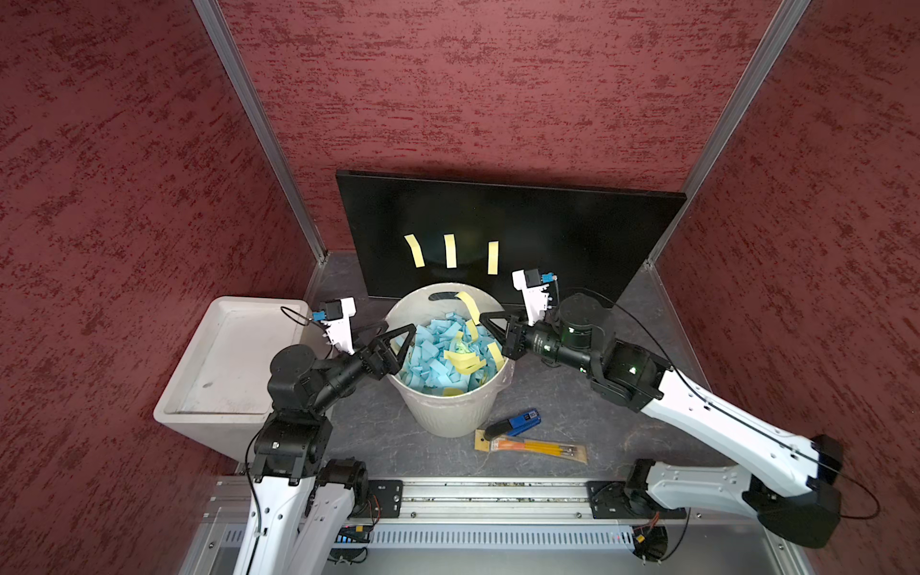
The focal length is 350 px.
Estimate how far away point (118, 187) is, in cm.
55.1
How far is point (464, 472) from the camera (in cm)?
79.0
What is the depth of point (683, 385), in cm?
45.7
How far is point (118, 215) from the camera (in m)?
0.55
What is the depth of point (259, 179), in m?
0.92
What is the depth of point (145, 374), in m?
0.60
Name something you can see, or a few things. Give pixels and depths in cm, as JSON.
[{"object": "aluminium base rail", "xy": [534, 500], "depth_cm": 76.7}, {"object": "white styrofoam box", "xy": [216, 397], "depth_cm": 65.3}, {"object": "blue and black stapler", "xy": [516, 425], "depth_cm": 86.6}]
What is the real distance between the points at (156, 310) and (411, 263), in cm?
45.7
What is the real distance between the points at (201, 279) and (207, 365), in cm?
17.6
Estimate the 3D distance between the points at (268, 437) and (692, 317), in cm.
113.0
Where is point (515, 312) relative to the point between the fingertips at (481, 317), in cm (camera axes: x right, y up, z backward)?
5.5, 1.4, 5.5
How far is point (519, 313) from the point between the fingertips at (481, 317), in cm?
8.4
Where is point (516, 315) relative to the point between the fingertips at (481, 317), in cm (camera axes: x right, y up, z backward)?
5.6, 1.0, 6.3
